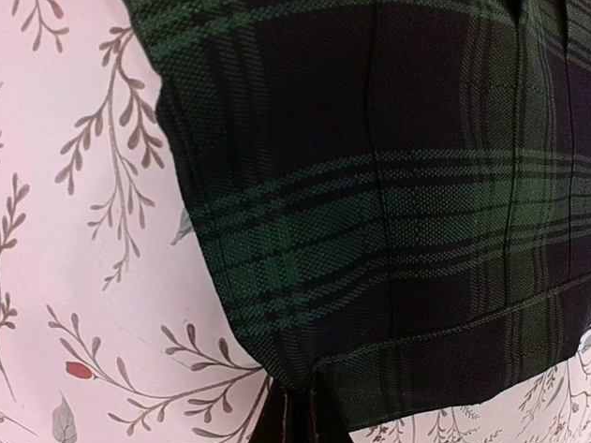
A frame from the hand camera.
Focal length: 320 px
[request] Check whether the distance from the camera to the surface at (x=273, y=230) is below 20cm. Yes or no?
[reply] Yes.
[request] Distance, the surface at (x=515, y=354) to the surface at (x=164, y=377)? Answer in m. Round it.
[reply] Close to 0.15m.
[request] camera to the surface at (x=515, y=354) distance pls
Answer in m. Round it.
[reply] The surface at (x=515, y=354) sits about 0.12m away.
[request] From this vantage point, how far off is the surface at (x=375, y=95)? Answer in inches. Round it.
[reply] Estimated at 4in.
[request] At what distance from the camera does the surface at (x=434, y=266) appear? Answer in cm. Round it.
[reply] About 10cm.
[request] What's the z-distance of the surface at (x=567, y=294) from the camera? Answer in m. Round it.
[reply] 0.12m or so.
